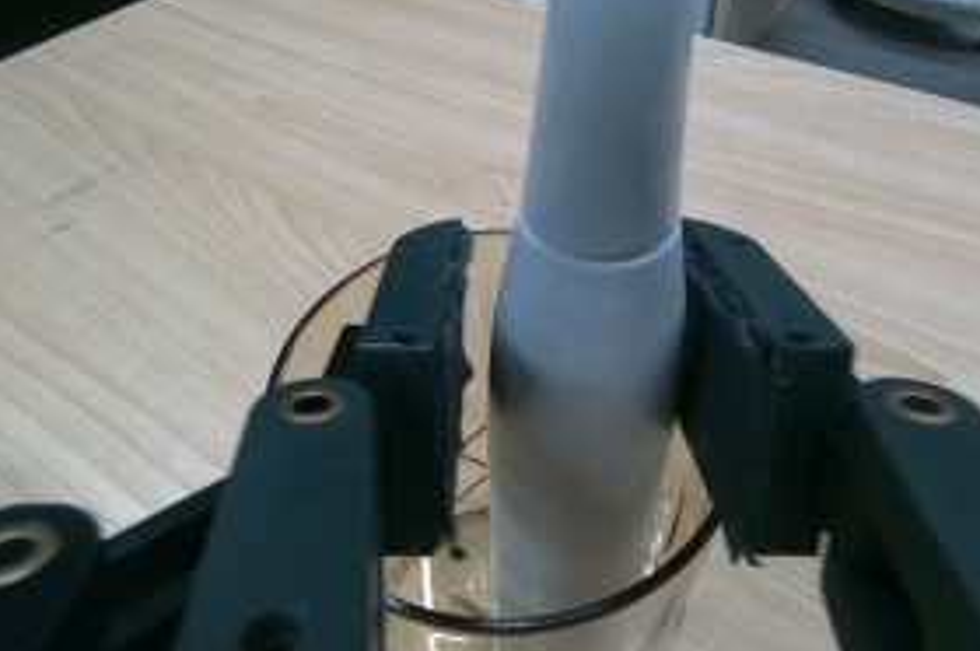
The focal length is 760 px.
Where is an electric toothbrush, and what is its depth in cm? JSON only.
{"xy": [596, 250], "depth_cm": 8.1}
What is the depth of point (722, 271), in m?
0.090
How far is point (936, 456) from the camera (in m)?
0.062
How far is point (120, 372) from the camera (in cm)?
25.7
